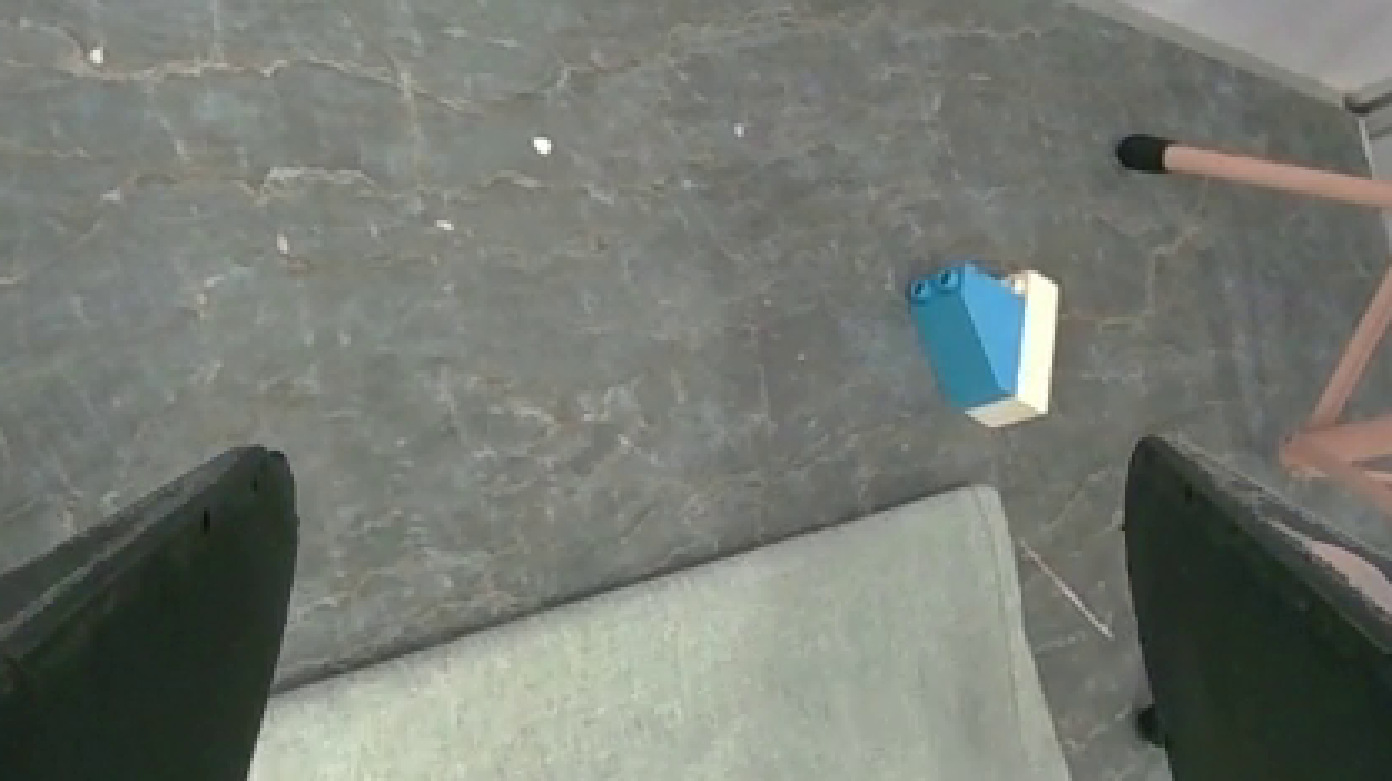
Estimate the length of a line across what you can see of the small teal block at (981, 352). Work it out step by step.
Real size ≈ 5.8 cm
Endpoints: (954, 269), (997, 399)
Size in the image = √((997 - 954)² + (399 - 269)²) = 137 px
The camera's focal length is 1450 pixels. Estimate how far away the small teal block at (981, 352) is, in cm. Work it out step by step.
Distance = focal length · real size / size in the image = 1450 · 5.8 / 137 = 61.4 cm
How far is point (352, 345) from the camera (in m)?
0.464
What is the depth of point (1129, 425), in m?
0.707
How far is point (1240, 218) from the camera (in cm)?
82.4
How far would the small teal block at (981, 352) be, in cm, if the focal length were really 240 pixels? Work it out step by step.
Distance = focal length · real size / size in the image = 240 · 5.8 / 137 = 10.2 cm
